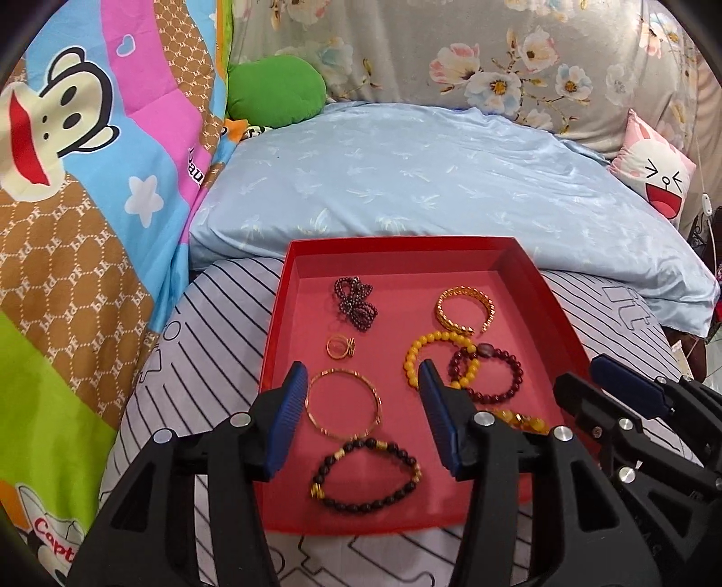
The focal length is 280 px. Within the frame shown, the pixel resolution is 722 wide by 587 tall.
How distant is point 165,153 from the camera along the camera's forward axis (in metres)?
0.258

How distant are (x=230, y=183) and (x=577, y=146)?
118.1 cm

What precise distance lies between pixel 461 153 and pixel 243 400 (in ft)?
1.855

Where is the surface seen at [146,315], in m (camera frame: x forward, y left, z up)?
(0.231, 0.229, -0.023)

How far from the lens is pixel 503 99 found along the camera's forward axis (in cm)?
73.4

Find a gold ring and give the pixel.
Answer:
(340,346)

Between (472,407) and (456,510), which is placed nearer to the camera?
(472,407)

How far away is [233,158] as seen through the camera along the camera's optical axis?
485 millimetres

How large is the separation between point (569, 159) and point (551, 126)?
0.274 meters

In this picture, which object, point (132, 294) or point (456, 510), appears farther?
point (132, 294)

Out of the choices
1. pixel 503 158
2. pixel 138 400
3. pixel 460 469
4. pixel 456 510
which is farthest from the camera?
pixel 503 158

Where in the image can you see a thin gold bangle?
(342,404)

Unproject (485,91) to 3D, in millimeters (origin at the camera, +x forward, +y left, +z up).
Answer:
(729, -447, 725)

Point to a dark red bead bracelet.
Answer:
(490, 374)

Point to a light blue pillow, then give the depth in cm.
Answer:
(428,180), 39.0 cm

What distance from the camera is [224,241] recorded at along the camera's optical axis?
1.028 ft

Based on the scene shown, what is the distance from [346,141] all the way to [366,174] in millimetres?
195

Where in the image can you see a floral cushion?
(496, 59)

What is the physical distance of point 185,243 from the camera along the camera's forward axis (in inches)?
12.07

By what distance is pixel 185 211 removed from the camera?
31.0 cm

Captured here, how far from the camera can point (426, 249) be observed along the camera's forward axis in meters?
0.273

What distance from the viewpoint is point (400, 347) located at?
23.3 cm

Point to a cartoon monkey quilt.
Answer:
(90, 180)
